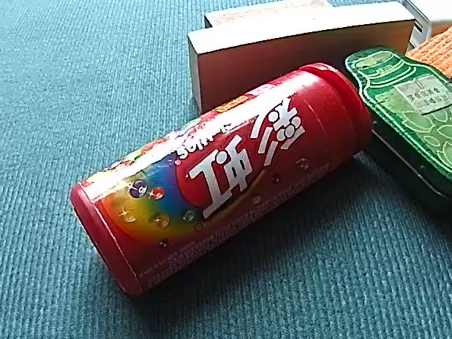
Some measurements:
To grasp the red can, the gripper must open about 3 centimeters.
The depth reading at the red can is 12 centimeters.
